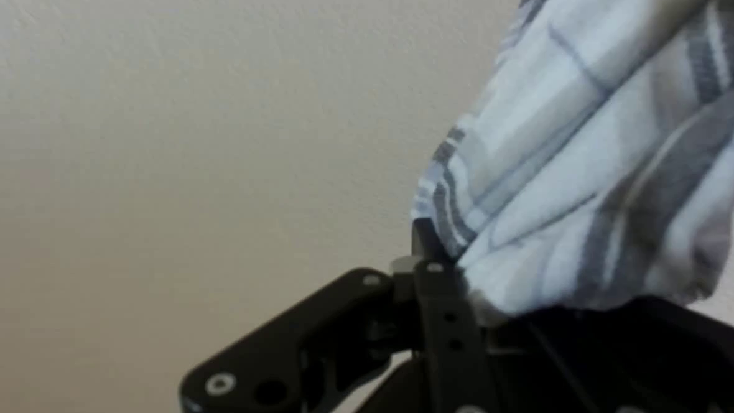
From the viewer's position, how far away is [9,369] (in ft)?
2.56

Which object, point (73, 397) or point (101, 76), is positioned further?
point (73, 397)

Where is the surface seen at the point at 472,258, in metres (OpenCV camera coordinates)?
(0.028, 0.014, 0.120)

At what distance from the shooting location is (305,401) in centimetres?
9.6

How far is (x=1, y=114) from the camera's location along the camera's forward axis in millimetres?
619

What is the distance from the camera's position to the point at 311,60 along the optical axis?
61.3 centimetres

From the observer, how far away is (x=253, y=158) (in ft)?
2.16

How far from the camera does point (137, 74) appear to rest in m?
0.61

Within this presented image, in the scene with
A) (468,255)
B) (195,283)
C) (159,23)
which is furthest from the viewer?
(195,283)

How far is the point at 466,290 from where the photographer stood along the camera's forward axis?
4.64 inches

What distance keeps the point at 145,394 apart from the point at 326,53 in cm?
66.9

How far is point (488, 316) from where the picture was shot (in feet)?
0.36

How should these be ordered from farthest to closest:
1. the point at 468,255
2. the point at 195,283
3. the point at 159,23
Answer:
the point at 195,283 → the point at 159,23 → the point at 468,255

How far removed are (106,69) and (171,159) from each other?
0.14m

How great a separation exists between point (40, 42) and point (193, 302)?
1.394 feet

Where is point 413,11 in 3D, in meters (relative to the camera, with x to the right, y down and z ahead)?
(0.060, -0.254, 0.594)

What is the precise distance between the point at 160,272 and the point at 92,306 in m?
0.14

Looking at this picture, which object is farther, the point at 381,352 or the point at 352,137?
the point at 352,137

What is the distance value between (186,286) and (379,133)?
0.40 m

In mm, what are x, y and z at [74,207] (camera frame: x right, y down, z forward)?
(-435, 1, 675)

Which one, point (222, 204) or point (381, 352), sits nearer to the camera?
point (381, 352)

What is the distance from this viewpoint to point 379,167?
66.4 centimetres
